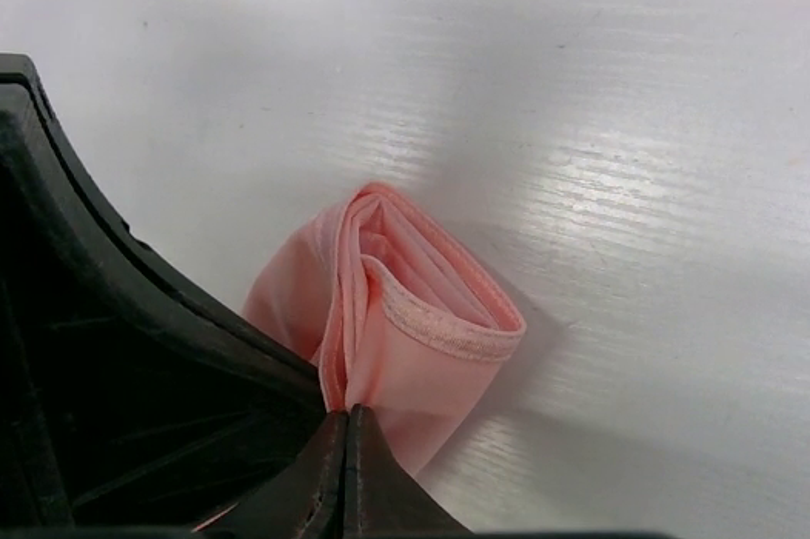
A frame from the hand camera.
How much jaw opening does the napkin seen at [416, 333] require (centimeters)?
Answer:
I'd estimate 6.9 centimeters.
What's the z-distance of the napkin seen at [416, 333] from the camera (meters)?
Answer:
Close to 0.142 meters.
